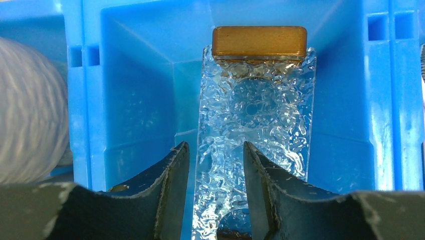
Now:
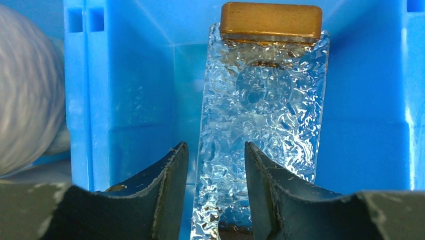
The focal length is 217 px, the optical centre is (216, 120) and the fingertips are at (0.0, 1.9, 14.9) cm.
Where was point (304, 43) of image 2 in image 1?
[292, 60]
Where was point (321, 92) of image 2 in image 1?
[309, 106]
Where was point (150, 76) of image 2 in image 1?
[148, 96]
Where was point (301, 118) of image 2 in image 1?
[291, 131]
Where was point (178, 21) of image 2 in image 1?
[173, 44]
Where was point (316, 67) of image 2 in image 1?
[304, 83]
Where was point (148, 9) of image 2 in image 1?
[143, 37]
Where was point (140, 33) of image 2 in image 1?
[136, 59]
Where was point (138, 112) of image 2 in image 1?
[137, 129]
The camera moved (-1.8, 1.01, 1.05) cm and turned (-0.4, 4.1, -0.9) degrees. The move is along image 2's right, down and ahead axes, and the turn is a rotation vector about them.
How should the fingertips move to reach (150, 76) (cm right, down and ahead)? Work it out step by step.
Same point in image 1: (148, 96)
Lens distortion: small
Corrected for the turn = (148, 96) rotated by (0.4, -4.1, 0.9) degrees = (131, 93)
Parallax in x = 131 − 150 = -19 px
Pixels from centre = 131 − 216 = -85 px
Depth = (focal length × move right − pixels from centre × move ahead) / parallax = (217 × (-1.8) − (-85) × 1.05) / (-19) = (-390.6 − (-89.25)) / (-19) = -301.35 / (-19) = 15.9 cm
Right of the camera = (x − centre x) × depth / focal length = (150 − 216) × 15.9 / 217 = -4.8 cm
Down from the camera = (y − centre y) × depth / focal length = (76 − 120) × 15.9 / 217 = -3.2 cm
Offset = (right, down, depth) − fingertips = (-4.8, -3.2, 15.9) − (0.0, 1.9, 14.9) = (-4.8, -5.1, 1.0) cm
If I closed now, would that point be between the fingertips? no
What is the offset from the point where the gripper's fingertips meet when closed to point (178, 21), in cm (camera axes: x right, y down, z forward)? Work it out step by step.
Same point in image 1: (173, 44)
Lens distortion: small
Corrected for the turn = (173, 44) rotated by (0.4, -4.1, 0.9) degrees = (158, 40)
Parallax in x = 158 − 178 = -20 px
Pixels from centre = 158 − 216 = -58 px
Depth = (focal length × move right − pixels from centre × move ahead) / parallax = (217 × (-1.8) − (-58) × 1.05) / (-20) = (-390.6 − (-60.9)) / (-20) = -329.7 / (-20) = 16.5 cm
Right of the camera = (x − centre x) × depth / focal length = (178 − 216) × 16.5 / 217 = -2.9 cm
Down from the camera = (y − centre y) × depth / focal length = (21 − 120) × 16.5 / 217 = -7.5 cm
Offset = (right, down, depth) − fingertips = (-2.9, -7.5, 16.5) − (0.0, 1.9, 14.9) = (-2.9, -9.4, 1.6) cm
If I closed now, would that point be between the fingertips? no
